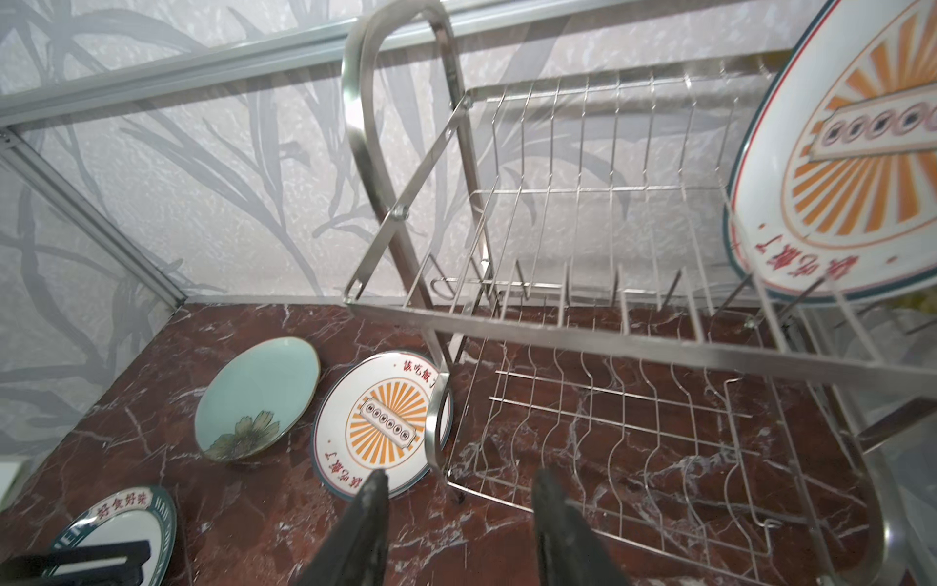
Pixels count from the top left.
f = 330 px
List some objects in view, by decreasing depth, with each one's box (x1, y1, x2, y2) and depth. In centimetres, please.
1. light green plate: [195, 337, 320, 461], 53.4 cm
2. white plate with orange pattern: [310, 351, 452, 500], 47.4 cm

